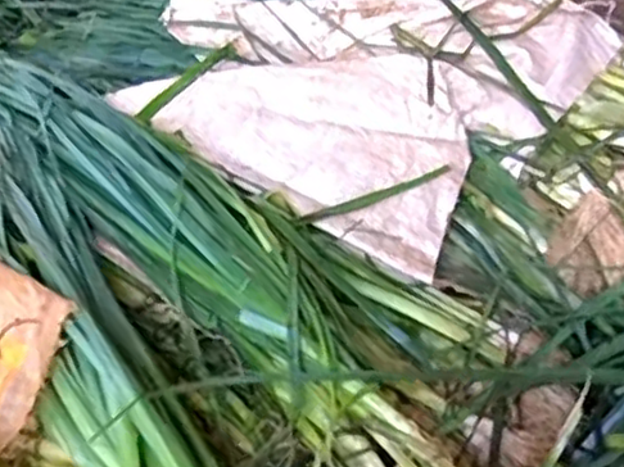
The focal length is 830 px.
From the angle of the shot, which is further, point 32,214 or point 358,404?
point 32,214

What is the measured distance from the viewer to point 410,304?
0.78 metres

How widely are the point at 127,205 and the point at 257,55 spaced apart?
0.903 feet

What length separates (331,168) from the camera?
0.83m

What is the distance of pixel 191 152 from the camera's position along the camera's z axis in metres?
0.83

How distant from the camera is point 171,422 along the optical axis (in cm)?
55.3

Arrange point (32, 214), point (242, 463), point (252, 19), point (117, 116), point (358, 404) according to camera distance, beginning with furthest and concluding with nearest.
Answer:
point (252, 19) > point (117, 116) > point (32, 214) > point (358, 404) > point (242, 463)

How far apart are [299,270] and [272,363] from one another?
0.10 metres

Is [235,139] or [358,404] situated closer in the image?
[358,404]

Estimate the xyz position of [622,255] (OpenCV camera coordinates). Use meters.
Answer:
(0.306, 0.022, 0.832)

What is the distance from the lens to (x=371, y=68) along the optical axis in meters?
0.91

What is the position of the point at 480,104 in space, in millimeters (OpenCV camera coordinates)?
(180, -138, 898)

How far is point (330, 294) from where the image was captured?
2.410 feet

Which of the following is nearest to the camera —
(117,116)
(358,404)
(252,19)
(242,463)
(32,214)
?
(242,463)

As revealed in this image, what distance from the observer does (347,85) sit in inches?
34.94

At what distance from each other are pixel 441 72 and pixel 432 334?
29.8 centimetres

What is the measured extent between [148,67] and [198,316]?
0.39m

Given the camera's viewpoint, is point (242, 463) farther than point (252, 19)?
No

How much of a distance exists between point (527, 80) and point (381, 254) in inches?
10.83

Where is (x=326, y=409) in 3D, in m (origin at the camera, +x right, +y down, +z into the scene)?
(0.011, 0.138, 0.650)

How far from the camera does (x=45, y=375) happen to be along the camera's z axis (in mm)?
591

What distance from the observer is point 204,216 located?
739 mm

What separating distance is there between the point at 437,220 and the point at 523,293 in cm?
11.0
